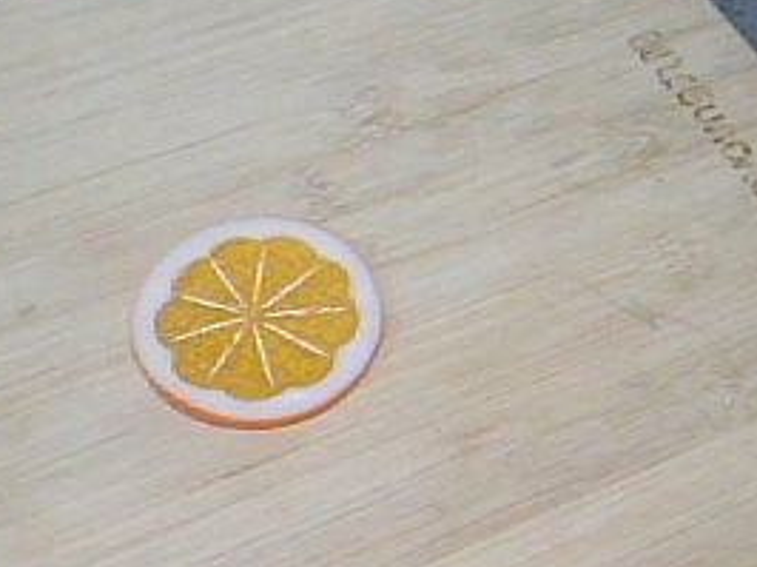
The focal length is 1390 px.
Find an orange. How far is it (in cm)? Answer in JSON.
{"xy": [257, 317], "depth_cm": 31.9}
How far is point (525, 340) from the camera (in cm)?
32.2
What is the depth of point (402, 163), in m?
0.352
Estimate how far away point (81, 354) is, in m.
0.315
